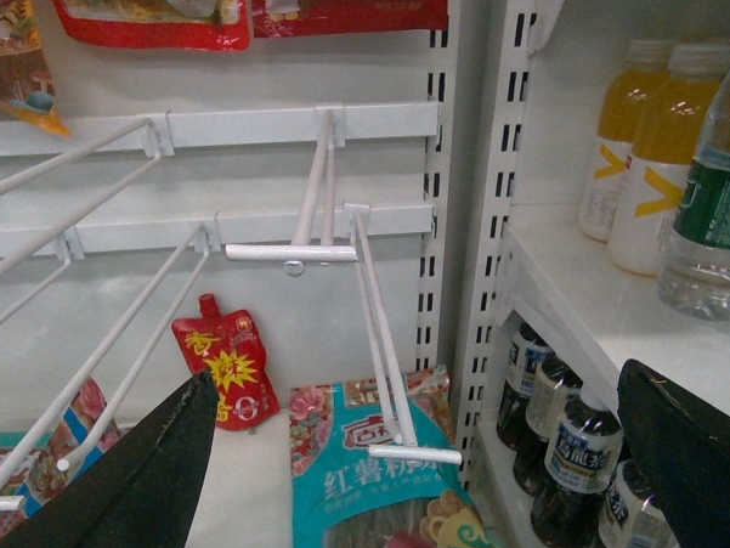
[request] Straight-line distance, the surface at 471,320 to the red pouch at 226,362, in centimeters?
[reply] I get 29.6 cm.
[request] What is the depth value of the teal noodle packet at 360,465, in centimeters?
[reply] About 49.8 cm.
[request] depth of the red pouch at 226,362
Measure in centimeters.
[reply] That's 57.0 cm.
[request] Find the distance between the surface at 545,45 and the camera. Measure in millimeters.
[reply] 452 mm, roughly.
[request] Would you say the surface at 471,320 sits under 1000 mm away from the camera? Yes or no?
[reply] Yes
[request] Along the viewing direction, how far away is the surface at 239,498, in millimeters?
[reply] Close to 513 mm.
